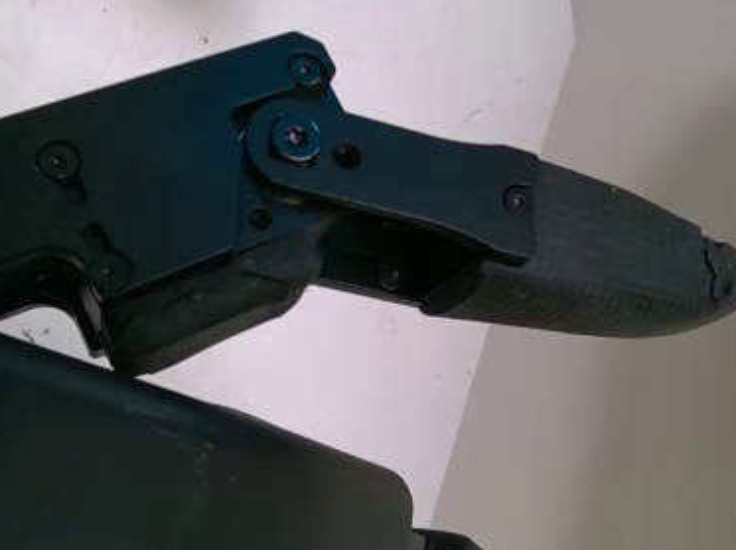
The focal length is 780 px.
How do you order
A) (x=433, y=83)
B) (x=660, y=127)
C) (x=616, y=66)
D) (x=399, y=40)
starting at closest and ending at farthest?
(x=399, y=40), (x=433, y=83), (x=660, y=127), (x=616, y=66)

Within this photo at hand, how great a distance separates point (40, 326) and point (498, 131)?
600 mm

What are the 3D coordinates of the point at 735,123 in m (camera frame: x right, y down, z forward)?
(0.650, -0.269, 1.384)

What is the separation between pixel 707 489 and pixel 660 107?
77.8cm

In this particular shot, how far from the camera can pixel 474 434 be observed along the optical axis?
1086 mm

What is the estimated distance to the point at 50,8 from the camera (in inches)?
10.31

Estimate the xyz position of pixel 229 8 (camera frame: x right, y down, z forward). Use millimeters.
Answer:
(-64, -122, 356)

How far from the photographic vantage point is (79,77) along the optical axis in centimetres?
27.8

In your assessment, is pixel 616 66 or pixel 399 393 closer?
pixel 399 393

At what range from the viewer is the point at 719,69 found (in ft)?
4.893

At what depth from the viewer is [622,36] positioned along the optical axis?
5.412 feet

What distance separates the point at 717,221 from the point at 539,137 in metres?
0.457

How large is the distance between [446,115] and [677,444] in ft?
1.990

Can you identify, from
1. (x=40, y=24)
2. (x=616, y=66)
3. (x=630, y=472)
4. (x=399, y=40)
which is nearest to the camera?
(x=40, y=24)

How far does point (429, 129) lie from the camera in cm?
61.3

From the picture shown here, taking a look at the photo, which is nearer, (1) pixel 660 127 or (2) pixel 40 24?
(2) pixel 40 24

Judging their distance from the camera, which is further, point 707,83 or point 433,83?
point 707,83

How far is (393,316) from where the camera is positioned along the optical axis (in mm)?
578

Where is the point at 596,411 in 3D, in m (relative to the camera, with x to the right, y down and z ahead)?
(0.312, 0.186, 1.063)

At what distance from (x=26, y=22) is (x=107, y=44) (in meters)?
0.038

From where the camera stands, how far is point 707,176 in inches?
51.82

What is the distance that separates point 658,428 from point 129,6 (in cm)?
92.4

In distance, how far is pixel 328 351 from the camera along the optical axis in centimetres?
48.8
